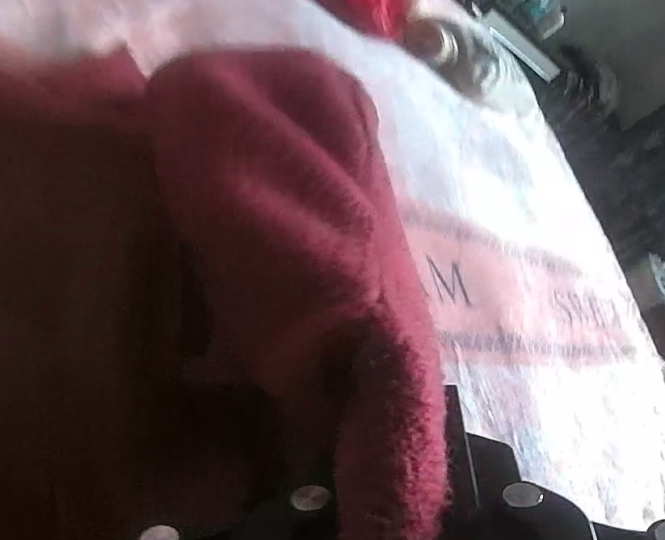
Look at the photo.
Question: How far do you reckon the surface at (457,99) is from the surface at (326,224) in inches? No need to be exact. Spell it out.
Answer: twenty-three inches

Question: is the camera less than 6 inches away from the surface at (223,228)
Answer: yes

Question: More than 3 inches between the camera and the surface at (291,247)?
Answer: yes

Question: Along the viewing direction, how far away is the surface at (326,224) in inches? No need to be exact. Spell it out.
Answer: four inches

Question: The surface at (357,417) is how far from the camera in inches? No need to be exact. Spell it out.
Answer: three inches

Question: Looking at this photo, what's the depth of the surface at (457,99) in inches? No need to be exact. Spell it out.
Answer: twenty-five inches

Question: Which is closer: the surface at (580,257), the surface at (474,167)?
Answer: the surface at (474,167)

